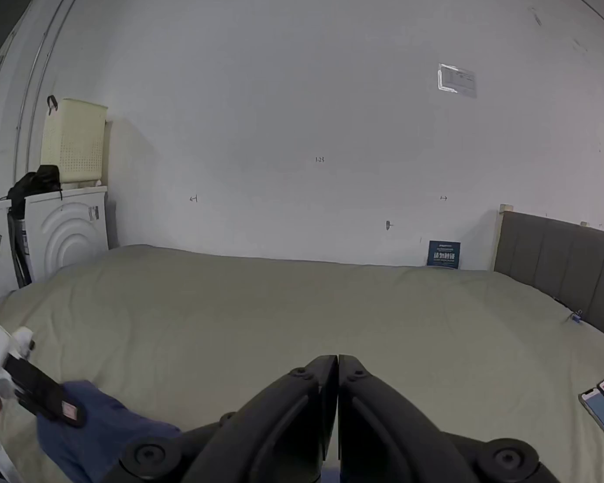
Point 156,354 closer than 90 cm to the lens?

Yes

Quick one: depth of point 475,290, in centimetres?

73.1 cm

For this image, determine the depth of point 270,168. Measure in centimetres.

113.6 cm

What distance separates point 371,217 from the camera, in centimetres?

112.1 cm

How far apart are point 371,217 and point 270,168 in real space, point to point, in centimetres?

52.6 cm

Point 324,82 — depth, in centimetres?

102.3 cm

